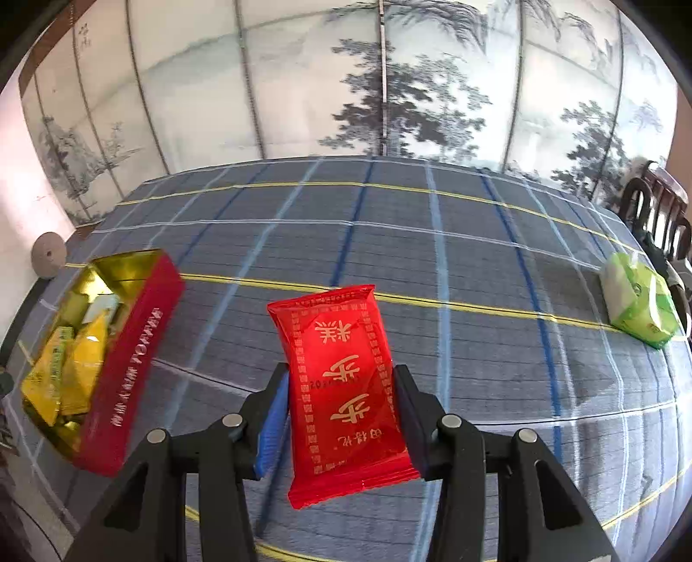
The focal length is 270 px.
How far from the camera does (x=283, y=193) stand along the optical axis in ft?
1.245

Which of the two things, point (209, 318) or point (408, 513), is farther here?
point (209, 318)

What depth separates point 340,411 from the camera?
0.102m

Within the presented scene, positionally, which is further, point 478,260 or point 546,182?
point 546,182

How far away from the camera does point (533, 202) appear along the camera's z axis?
351 millimetres

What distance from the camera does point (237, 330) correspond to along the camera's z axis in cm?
22.1

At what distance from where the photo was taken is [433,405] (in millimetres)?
81

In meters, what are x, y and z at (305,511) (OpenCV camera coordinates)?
(-0.022, 0.133, 0.127)

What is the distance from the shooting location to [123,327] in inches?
6.52

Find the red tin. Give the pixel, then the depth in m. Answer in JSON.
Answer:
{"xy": [143, 342], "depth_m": 0.189}

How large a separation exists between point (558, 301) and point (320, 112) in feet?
2.977

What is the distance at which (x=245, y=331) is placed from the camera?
0.722 ft

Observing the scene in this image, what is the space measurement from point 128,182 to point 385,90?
1353mm

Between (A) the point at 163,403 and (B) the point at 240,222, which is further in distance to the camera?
(B) the point at 240,222

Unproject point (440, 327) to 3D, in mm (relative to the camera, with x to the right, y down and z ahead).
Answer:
(84, 24, 211)

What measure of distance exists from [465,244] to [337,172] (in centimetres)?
25.2

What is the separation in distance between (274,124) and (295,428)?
1043 mm

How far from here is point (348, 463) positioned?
0.292ft

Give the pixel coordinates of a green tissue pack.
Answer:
(640, 303)

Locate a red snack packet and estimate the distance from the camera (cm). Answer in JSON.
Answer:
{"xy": [342, 381], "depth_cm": 10.9}
